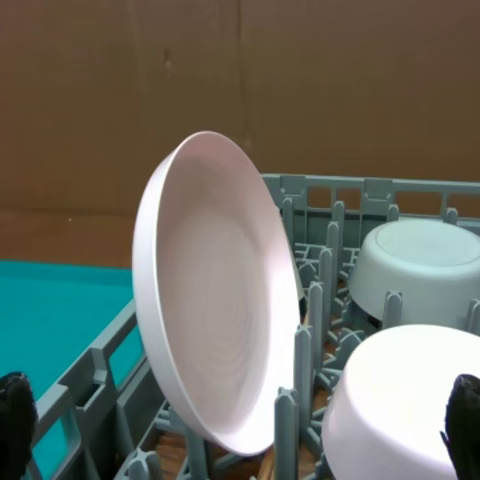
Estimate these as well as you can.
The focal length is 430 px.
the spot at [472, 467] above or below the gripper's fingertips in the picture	below
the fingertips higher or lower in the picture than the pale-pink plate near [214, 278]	lower
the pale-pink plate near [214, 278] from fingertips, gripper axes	left 0.7 inches, down 2.5 inches, forward 6.5 inches
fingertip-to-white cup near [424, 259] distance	10.4 inches
